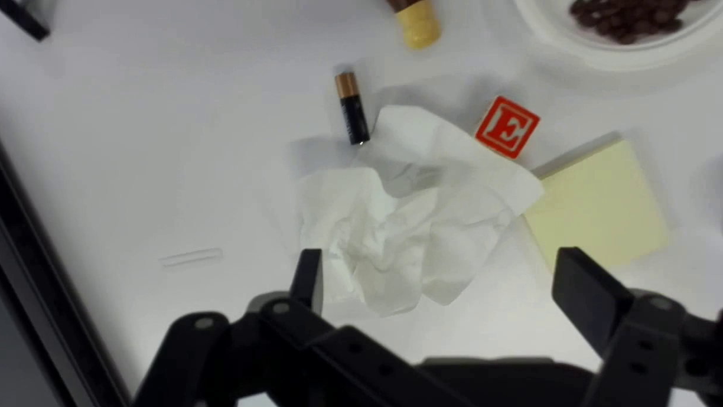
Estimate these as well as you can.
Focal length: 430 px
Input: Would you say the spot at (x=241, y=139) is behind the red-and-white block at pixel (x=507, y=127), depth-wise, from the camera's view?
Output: yes
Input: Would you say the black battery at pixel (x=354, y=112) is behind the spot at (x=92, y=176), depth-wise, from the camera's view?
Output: no
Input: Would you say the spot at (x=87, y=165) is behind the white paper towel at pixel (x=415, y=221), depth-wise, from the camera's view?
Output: yes
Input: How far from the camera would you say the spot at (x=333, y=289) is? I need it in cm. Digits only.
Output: 33.5
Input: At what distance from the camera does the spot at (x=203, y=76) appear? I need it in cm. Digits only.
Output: 32.1
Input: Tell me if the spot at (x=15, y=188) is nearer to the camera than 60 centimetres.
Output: yes
